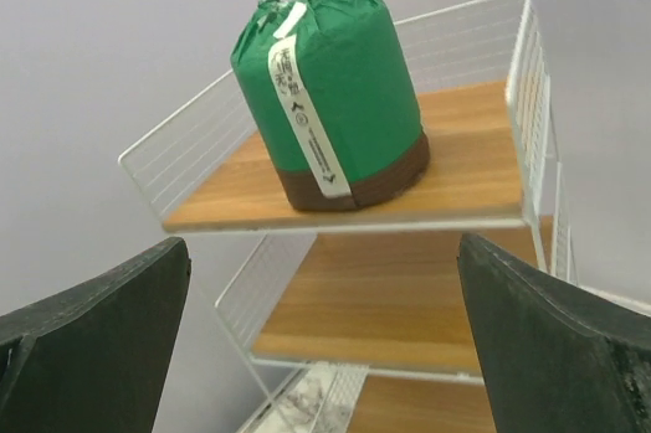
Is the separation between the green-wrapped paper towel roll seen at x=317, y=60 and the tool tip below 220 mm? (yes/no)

Yes.

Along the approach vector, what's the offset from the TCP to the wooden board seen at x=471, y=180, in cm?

12.0 cm.

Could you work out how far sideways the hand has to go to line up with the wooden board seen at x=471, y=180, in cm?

Right 9.0 cm.

